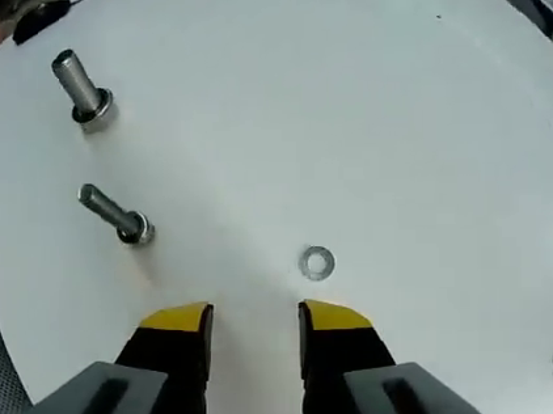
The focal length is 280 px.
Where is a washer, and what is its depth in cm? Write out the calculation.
Location: (317, 261)
Edges: (316, 246), (316, 281)
Size in pixels = 281 - 246 = 35 px
Physical size ≈ 2.0 cm
Depth = focal length · physical size / size in pixels = 280 · 2.0 / 35 = 16.0 cm
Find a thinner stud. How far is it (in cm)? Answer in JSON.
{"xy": [117, 215], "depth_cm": 12.2}
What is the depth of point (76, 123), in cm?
20.3
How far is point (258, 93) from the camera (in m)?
0.205
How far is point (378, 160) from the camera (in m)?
0.175
